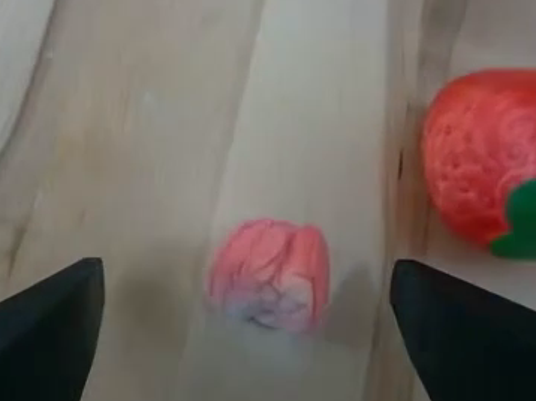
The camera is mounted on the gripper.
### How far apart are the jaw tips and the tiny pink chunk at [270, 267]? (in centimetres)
1.2cm in a straight line.

